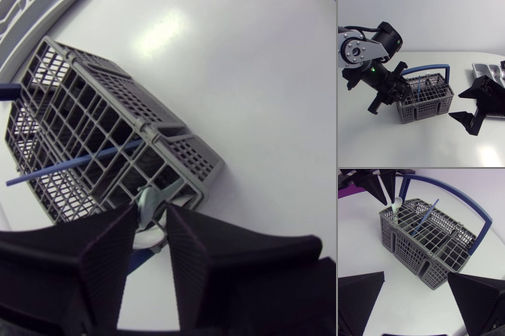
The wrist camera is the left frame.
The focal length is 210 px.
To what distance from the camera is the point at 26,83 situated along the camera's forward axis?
0.183 m

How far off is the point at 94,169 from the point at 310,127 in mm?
225

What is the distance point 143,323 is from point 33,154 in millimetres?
391

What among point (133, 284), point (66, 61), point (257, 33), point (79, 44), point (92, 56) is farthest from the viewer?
point (133, 284)

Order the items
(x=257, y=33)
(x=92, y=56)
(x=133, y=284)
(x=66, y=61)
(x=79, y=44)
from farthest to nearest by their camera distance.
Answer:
1. (x=133, y=284)
2. (x=79, y=44)
3. (x=92, y=56)
4. (x=257, y=33)
5. (x=66, y=61)

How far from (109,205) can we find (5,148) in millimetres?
457

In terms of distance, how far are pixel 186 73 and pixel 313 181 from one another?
199 mm

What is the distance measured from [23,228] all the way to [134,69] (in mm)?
498

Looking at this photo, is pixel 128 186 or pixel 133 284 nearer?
pixel 128 186

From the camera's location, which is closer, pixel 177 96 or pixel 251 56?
pixel 251 56

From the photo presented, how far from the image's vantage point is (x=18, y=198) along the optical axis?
439mm

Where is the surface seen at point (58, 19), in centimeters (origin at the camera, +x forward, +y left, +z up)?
(29.0, 20.7, 28.0)

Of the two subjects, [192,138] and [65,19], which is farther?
[65,19]

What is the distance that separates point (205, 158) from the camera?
17.8 centimetres

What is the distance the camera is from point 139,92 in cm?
20.4

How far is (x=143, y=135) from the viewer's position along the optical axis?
0.451 ft

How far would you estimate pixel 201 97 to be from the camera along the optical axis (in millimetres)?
234

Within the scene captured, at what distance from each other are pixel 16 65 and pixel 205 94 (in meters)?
0.405

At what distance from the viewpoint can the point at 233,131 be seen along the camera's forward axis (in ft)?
0.751

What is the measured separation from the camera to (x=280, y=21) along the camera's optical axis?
0.177m

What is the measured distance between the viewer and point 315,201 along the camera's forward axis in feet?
0.675

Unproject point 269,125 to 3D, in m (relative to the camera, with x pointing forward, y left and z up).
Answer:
(0.212, -0.113, 0.045)

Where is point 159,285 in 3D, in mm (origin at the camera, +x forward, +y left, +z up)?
(313, 11, -197)
